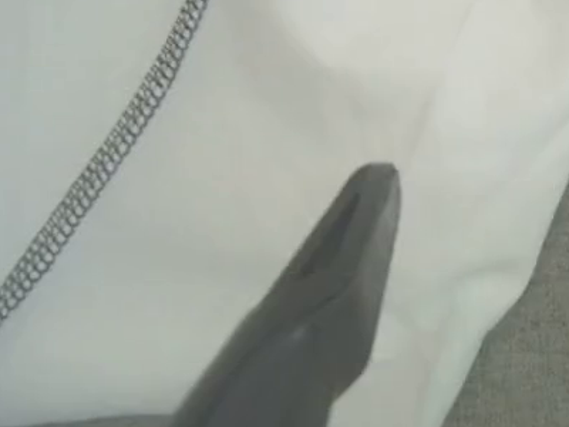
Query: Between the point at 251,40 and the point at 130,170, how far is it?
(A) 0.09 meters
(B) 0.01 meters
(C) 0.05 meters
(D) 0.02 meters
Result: (C)
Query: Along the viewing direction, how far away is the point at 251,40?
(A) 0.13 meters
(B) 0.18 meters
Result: (B)
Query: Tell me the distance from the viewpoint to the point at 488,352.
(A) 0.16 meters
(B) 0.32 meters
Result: (A)
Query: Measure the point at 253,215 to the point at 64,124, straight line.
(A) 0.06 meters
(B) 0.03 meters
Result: (A)
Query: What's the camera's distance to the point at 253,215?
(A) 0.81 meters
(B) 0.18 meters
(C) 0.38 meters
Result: (B)
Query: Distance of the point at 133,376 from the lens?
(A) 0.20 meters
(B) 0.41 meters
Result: (A)
